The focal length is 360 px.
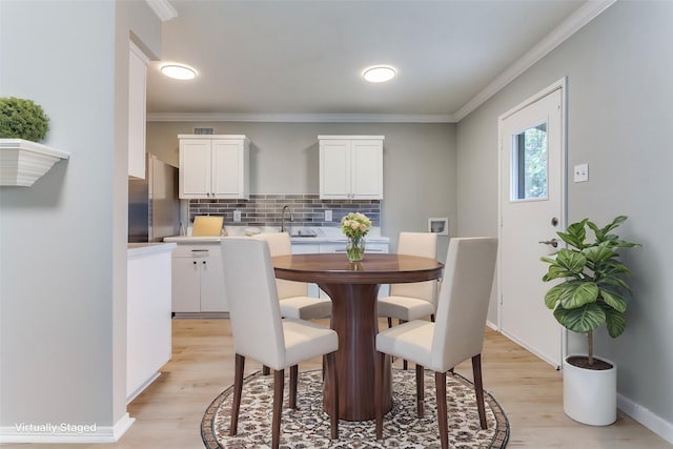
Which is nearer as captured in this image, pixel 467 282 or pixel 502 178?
pixel 467 282

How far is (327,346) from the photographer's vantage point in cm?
180

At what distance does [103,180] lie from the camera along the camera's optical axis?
179 cm

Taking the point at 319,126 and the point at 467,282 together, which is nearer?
the point at 467,282

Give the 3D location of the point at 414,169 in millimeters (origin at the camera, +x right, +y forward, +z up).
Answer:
(1024, 4770, 715)

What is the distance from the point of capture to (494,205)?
365 cm

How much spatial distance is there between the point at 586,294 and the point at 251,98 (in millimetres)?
3521

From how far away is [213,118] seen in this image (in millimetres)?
4590

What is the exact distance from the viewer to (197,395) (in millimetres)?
2275

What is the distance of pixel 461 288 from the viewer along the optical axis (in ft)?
5.41

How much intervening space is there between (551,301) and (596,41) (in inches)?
64.5

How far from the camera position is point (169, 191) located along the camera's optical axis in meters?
4.30

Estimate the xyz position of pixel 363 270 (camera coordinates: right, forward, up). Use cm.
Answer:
(13, 172, -22)

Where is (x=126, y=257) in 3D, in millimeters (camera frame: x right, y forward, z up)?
(-1130, 1965, -176)

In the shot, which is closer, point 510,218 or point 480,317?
point 480,317

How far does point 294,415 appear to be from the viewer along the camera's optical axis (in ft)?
6.73

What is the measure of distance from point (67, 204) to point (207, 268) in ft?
7.58

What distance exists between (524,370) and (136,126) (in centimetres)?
310

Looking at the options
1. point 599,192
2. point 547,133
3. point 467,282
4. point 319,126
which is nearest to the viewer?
point 467,282

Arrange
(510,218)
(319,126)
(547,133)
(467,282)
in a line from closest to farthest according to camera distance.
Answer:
(467,282), (547,133), (510,218), (319,126)

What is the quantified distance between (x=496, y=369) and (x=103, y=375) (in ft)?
8.21

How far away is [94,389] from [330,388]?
3.84 ft

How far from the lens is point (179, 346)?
10.4 ft
